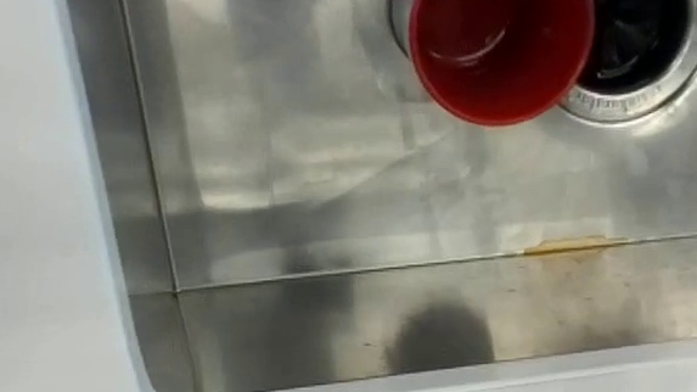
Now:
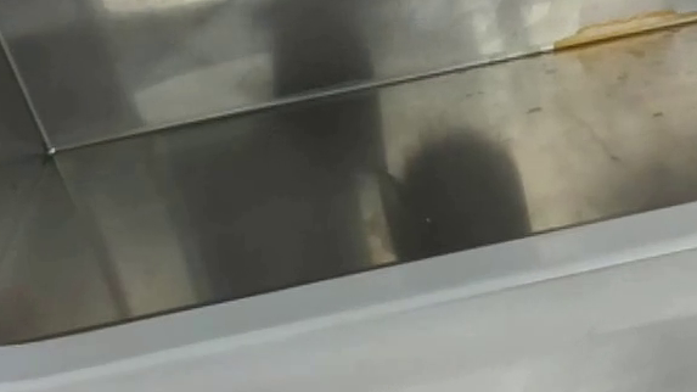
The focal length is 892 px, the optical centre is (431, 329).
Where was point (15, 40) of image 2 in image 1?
[169, 216]
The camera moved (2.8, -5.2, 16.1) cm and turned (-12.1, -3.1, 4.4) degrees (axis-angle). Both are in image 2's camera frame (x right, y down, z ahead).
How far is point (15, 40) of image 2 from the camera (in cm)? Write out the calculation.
Same point in image 1: (169, 216)
Lens distortion: small
Without the rotation = (169, 216) rotated by (12.1, 3.1, -4.4) degrees = (194, 40)
Parallax in x = 194 - 15 = 179 px
Pixels from centre = 194 - 431 = -237 px
Depth = (focal length × move right - pixels from centre × move ahead) / parallax = (892 × 2.8 - (-237) × 16.1) / 179 = (2497.6 - (-3815.7)) / 179 = 6313.3 / 179 = 35.3 cm
